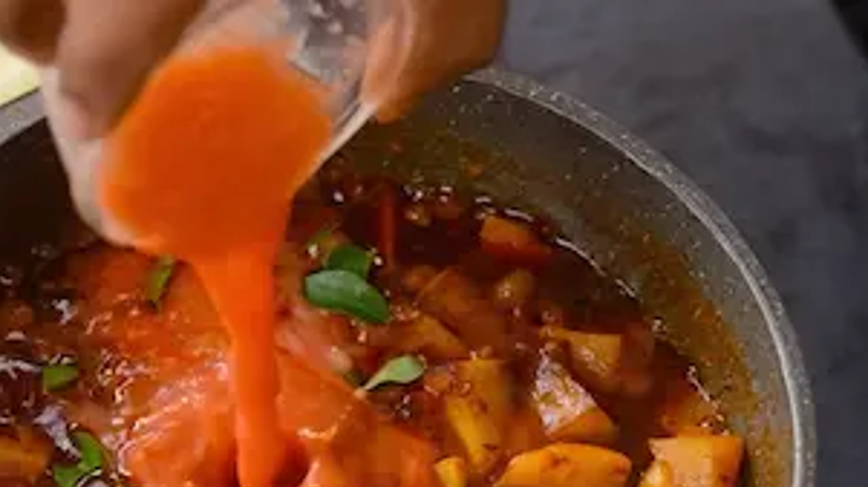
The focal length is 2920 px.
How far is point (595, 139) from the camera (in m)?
0.718
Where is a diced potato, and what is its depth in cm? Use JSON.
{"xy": [569, 474], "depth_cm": 69.0}
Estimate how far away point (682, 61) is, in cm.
83.0
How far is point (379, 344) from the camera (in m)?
0.721
